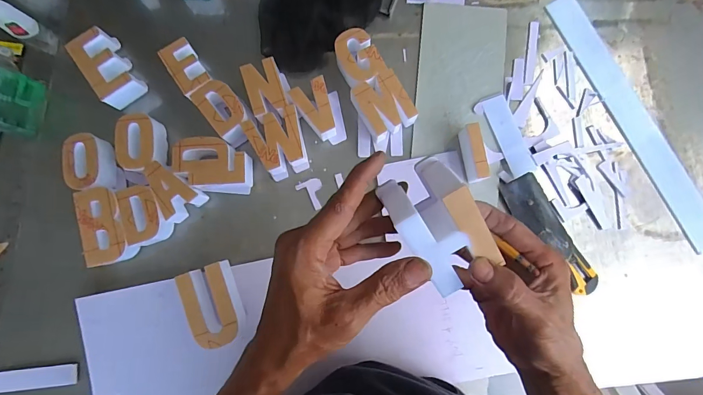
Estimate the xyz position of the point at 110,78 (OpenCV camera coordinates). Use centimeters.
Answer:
(-37.2, -18.4, 55.7)

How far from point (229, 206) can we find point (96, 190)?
0.184 m

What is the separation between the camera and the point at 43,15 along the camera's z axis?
2.014 ft

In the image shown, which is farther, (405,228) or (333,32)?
(333,32)

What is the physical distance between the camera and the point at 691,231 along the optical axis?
1.818ft

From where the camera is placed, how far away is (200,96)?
543mm

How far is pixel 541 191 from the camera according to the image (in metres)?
0.531

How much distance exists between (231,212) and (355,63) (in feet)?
0.987

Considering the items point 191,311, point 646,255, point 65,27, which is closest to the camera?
point 191,311

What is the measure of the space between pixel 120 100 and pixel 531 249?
2.000 feet

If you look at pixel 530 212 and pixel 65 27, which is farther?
pixel 65 27

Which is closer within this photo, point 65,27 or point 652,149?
point 652,149

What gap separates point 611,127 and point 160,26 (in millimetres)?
777

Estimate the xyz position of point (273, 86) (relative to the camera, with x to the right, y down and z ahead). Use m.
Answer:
(-0.117, -0.167, 0.545)

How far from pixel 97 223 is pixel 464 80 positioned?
1.954 ft

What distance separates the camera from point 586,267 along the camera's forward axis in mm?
531

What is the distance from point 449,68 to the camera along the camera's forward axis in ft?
1.928

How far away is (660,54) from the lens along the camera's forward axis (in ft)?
1.896

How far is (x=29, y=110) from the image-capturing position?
569mm

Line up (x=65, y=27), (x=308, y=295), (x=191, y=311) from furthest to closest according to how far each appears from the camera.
(x=65, y=27) → (x=191, y=311) → (x=308, y=295)

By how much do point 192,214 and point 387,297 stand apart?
1.417 feet

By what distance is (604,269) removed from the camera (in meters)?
0.551

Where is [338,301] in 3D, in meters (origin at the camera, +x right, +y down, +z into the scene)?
(-0.009, 0.068, 0.234)
